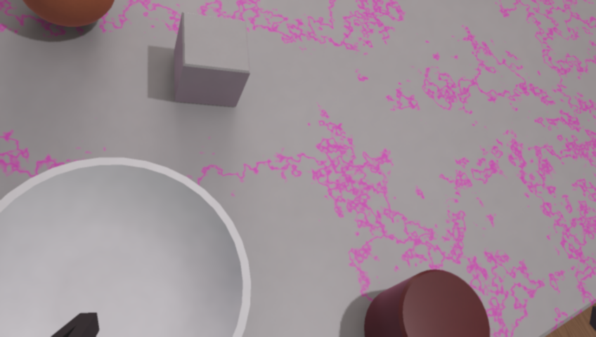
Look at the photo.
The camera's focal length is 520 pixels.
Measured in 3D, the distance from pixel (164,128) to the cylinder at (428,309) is 13.7cm.
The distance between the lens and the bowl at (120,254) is 20.2cm.
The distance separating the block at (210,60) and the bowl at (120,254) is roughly 8.8cm.
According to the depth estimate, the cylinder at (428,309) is 20.3cm from the camera.
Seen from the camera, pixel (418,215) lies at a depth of 26.2cm.
